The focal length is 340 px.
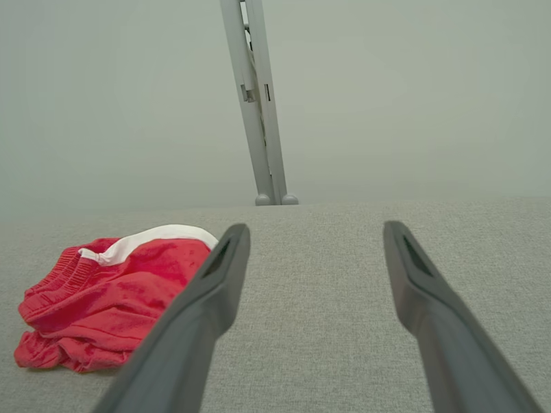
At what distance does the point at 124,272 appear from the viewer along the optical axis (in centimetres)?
36.1

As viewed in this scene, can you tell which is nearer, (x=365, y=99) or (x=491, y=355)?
(x=491, y=355)

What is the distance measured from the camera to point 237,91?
729mm

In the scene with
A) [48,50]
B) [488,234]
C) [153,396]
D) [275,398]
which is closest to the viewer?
[153,396]

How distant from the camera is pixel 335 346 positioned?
274 mm

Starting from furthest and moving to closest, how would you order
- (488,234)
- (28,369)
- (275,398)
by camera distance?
1. (488,234)
2. (28,369)
3. (275,398)

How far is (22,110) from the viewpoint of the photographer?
2.788 feet

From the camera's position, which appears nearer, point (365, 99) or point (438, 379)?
point (438, 379)

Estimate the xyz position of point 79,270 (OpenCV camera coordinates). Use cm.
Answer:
(-19.4, 6.4, 35.5)

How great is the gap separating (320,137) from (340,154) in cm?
6.0

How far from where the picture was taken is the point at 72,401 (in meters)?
0.274

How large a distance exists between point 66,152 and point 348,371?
35.01 inches

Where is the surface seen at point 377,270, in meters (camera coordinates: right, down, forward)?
(0.106, 0.066, 0.345)

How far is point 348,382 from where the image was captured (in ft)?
0.810

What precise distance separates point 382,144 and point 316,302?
0.491 meters

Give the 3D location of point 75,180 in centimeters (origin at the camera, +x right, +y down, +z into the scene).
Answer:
(-51.4, -6.7, 92.1)

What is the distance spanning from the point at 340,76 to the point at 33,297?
597 mm

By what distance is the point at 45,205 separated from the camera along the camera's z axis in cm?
98.0

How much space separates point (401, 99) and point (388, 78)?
50 millimetres

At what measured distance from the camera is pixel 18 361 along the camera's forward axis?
0.971ft

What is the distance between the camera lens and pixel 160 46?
71.6 centimetres

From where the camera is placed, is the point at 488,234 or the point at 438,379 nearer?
the point at 438,379

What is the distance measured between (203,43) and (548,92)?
685 mm
